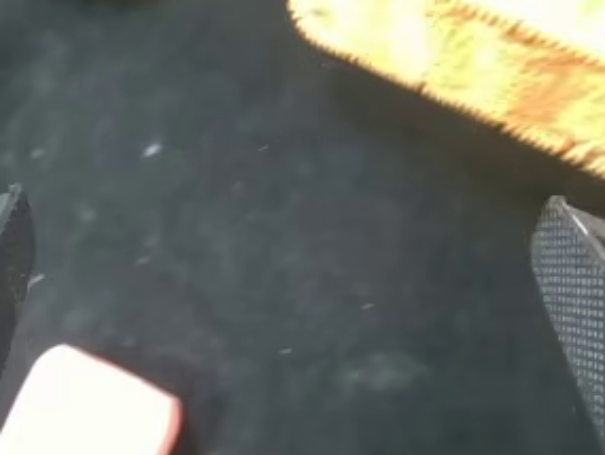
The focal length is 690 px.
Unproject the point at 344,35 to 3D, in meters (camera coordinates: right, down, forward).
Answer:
(0.015, -0.072, 0.266)

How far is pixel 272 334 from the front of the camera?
24.4 centimetres

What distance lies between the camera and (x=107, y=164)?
0.277 metres

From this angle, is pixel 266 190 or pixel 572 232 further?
pixel 266 190

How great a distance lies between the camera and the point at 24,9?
1.022 feet

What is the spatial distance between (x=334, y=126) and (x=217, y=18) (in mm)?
74

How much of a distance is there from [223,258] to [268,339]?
0.116ft

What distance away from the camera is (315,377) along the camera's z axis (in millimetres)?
237

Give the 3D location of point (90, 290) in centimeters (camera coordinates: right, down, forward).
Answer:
(-8.2, 2.4, 25.9)

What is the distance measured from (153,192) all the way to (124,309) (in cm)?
4.8

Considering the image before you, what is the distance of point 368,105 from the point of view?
0.885 ft

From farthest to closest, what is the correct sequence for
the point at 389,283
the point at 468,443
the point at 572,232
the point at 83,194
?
the point at 83,194
the point at 389,283
the point at 468,443
the point at 572,232

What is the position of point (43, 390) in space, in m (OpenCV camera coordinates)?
(-0.090, 0.056, 0.229)

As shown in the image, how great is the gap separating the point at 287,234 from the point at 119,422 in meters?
0.089

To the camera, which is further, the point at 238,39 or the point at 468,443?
the point at 238,39

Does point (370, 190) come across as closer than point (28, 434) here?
No

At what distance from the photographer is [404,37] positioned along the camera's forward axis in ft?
0.794

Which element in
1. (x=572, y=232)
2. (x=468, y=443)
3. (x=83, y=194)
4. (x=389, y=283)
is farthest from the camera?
(x=83, y=194)

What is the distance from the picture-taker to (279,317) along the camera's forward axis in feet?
0.808

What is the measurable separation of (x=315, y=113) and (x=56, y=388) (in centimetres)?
14.0

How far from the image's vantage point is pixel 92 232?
26.8 cm

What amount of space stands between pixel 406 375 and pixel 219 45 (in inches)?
6.04

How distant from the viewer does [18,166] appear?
11.15 inches
